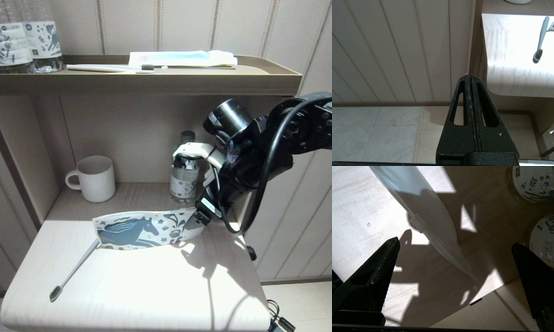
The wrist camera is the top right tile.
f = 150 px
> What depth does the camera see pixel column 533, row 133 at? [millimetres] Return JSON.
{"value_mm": 942}
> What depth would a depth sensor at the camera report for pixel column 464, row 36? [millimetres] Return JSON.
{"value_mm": 629}
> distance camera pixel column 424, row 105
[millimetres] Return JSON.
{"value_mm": 1154}
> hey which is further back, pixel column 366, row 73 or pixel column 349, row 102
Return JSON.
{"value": "pixel column 349, row 102"}
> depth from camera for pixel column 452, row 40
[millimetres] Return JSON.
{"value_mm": 653}
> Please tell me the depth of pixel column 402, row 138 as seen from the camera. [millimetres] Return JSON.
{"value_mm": 1034}
